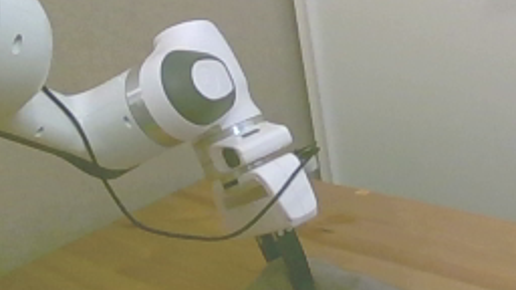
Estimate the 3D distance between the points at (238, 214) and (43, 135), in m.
0.259
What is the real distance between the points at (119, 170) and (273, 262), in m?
0.208
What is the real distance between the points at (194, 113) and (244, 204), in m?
0.161
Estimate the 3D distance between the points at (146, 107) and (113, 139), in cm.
5.5
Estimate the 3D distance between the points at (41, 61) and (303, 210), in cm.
31.6
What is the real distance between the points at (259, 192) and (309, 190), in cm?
6.6
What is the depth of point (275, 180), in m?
0.826
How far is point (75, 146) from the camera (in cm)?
80.8
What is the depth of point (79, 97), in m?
0.835
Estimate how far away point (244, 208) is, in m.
0.913
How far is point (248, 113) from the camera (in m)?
0.892
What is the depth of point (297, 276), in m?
0.886
